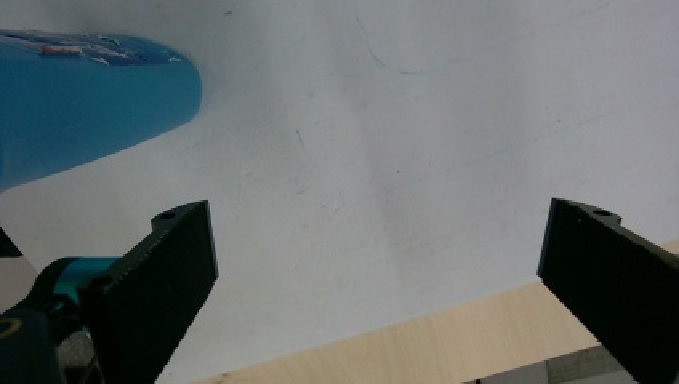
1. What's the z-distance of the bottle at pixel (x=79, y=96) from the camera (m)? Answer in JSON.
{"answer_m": 0.120}
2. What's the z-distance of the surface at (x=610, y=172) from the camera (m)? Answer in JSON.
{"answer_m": 0.260}
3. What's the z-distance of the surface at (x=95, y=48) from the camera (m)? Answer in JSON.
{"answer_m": 0.150}
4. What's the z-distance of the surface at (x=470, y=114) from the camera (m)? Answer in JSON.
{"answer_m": 0.241}
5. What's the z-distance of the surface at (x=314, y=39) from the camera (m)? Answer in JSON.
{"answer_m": 0.221}
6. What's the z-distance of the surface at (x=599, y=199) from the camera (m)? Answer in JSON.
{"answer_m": 0.268}
